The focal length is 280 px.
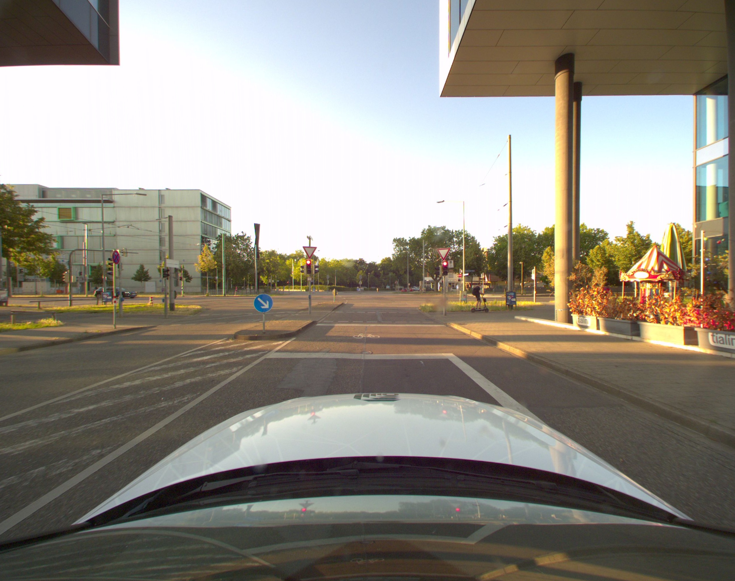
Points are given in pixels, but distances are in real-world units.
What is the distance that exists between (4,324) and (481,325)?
2117 cm

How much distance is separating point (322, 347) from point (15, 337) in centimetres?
1061

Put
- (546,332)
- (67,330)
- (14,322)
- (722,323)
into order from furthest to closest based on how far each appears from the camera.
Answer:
(14,322)
(67,330)
(546,332)
(722,323)

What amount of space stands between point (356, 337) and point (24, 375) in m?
6.95

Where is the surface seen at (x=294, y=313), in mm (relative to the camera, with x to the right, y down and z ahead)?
(-4608, 1454, 16258)

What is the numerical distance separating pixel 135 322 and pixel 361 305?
14223 millimetres

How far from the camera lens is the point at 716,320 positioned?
582 centimetres

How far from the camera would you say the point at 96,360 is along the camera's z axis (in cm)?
624

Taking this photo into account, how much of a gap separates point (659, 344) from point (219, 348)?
421 inches

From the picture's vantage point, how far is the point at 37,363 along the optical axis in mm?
6038

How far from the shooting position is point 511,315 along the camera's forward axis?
1408cm

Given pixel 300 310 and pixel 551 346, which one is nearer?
pixel 551 346

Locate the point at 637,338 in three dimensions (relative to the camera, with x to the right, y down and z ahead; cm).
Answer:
(698, 128, 726)

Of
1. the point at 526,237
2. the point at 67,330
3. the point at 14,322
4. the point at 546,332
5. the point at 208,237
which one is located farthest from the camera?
the point at 208,237

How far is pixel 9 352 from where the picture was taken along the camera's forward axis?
24.5 feet

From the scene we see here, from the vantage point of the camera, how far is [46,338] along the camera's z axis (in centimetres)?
885

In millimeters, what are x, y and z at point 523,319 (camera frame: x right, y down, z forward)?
(6696, 1353, 12228)

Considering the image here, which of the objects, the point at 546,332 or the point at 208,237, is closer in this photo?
the point at 546,332

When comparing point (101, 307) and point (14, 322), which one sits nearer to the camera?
point (14, 322)

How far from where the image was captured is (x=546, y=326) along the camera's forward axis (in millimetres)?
9951

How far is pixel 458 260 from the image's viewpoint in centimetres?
6865

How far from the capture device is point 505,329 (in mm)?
9337

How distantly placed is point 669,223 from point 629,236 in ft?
53.5
